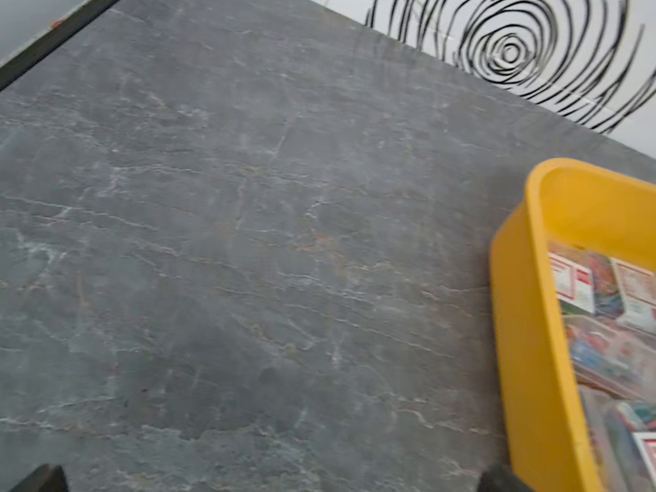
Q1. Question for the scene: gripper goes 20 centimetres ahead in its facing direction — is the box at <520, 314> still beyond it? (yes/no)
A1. No

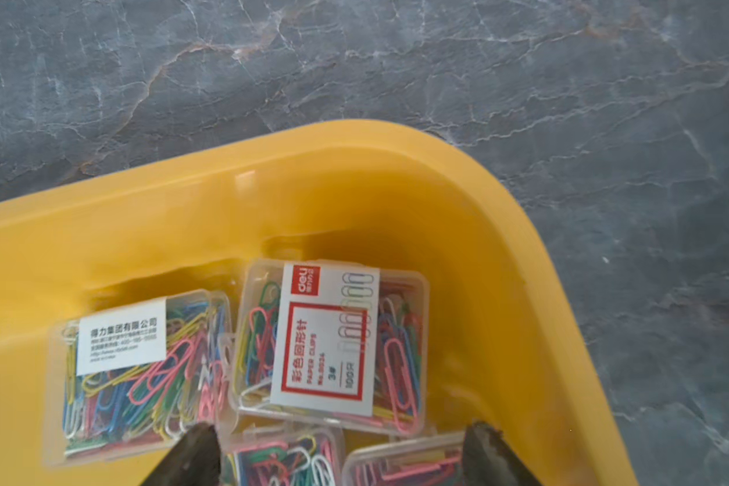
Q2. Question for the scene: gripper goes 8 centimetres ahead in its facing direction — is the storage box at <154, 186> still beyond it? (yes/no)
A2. No

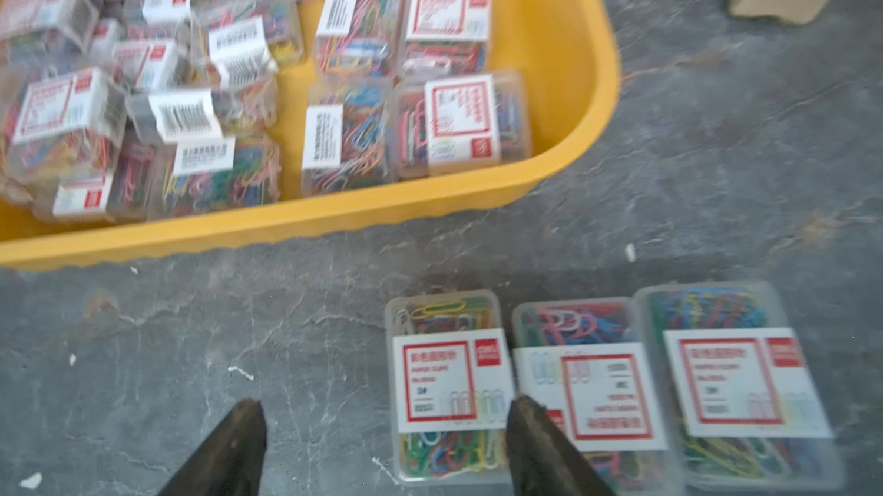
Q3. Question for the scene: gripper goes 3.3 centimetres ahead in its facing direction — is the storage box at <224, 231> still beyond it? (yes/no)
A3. Yes

